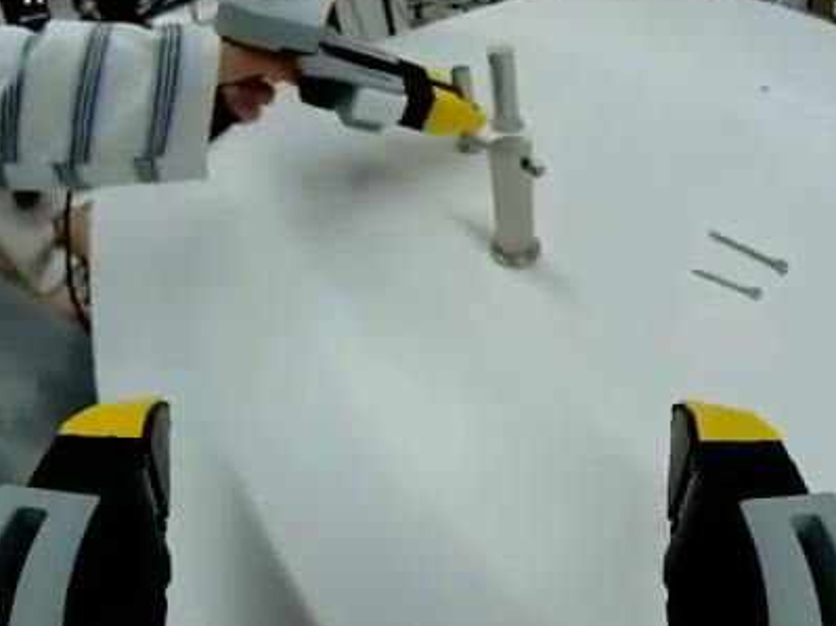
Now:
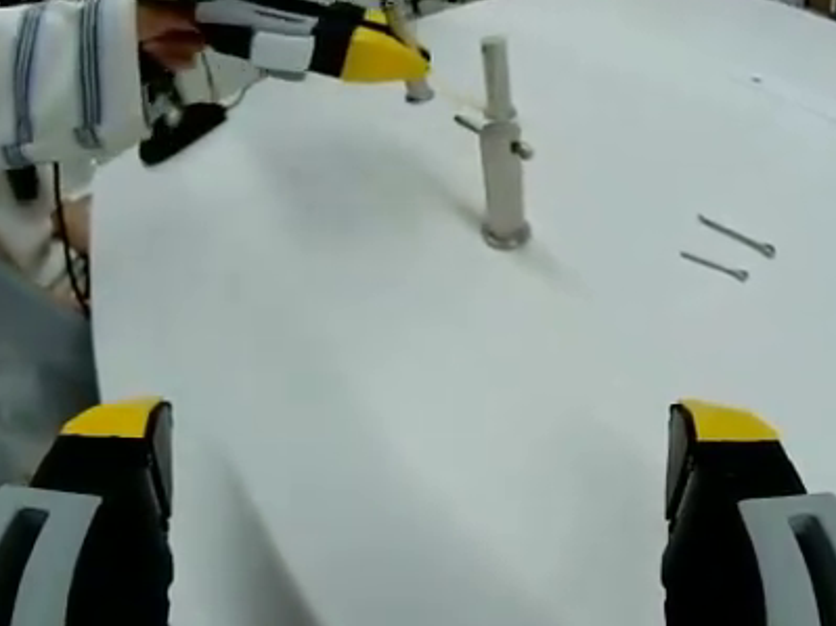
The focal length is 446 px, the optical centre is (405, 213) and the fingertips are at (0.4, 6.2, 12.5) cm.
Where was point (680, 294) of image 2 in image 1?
[690, 311]
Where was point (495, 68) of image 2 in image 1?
[502, 78]
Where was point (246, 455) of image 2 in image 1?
[246, 458]
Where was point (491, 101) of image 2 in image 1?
[498, 113]
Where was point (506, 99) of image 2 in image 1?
[513, 111]
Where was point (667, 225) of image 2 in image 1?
[677, 240]
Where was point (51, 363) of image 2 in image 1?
[50, 373]
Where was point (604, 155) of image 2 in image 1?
[613, 169]
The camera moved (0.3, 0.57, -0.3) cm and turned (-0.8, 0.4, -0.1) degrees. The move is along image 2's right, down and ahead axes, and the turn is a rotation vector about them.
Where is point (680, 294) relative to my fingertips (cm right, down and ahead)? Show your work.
Match in image 1: (690, 311)
Lens distortion: too large to triangulate
Estimated depth ≈ 18.1 cm
Right of the camera ≈ 13.1 cm
Down from the camera ≈ 3.9 cm
Offset = (right, down, depth) - fingertips = (13.1, 3.9, 18.1) - (0.4, 6.2, 12.5) = (12.7, -2.3, 5.6) cm
Is that point where the fingertips would close? no
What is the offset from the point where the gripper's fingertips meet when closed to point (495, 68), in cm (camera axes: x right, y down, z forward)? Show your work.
Match in image 1: (502, 78)
Lens distortion: small
With the camera's turn undone = (502, 78) rotated by (0.8, -0.4, 0.1) degrees = (499, 72)
Shift in x = 499 - 495 = 4 px, too small to triangulate
Estimated depth ≈ 31.5 cm
Right of the camera ≈ 6.7 cm
Down from the camera ≈ -10.9 cm
Offset = (right, down, depth) - fingertips = (6.7, -10.9, 31.5) - (0.4, 6.2, 12.5) = (6.3, -17.1, 19.0) cm
Is that point where the fingertips would close? no
